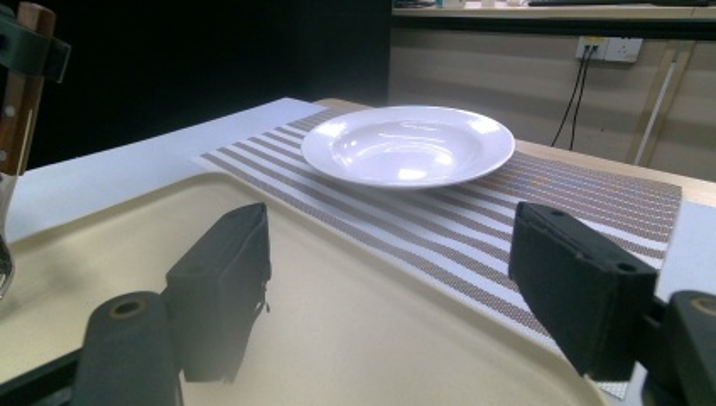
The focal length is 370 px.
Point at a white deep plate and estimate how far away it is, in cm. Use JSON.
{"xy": [416, 148], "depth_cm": 41.7}
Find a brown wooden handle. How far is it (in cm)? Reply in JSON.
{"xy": [36, 17], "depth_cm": 19.2}
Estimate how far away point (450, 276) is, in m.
0.246
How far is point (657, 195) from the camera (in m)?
0.318
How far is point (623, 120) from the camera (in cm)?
123.0
